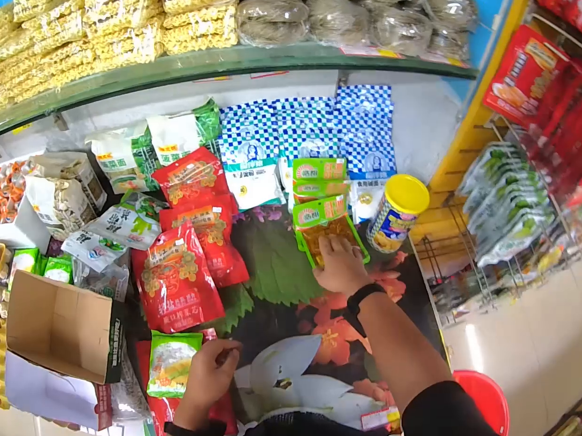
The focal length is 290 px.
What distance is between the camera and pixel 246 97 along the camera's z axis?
72.4 centimetres

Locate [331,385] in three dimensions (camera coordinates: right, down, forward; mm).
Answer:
(83, 353, 530)

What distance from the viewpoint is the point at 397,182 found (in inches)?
22.67

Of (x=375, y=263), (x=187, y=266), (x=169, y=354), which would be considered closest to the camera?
(x=169, y=354)

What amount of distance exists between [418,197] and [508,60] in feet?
1.124

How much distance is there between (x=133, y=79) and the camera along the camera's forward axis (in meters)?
0.323

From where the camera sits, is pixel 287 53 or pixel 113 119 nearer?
pixel 287 53

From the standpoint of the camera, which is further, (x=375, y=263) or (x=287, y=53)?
(x=375, y=263)

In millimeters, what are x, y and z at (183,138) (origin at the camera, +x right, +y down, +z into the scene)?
(-280, -202, 692)

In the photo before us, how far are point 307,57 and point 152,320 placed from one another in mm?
602

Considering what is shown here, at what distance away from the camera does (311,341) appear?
0.591 m

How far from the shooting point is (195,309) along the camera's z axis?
1.884ft

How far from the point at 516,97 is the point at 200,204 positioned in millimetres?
735

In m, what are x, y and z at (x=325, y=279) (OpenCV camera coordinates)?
(0.068, 0.121, 0.561)

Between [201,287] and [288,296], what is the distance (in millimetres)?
196

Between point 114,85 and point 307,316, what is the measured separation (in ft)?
1.894

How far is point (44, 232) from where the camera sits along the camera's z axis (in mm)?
628

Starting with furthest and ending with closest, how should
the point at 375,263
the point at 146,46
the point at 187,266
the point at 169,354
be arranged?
the point at 375,263 > the point at 187,266 > the point at 169,354 > the point at 146,46

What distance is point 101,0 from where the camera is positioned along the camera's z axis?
0.231 metres

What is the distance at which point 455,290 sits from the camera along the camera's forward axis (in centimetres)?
61.9

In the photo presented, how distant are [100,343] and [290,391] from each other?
41.9 cm

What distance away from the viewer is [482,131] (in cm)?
47.8

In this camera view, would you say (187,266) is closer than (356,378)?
No
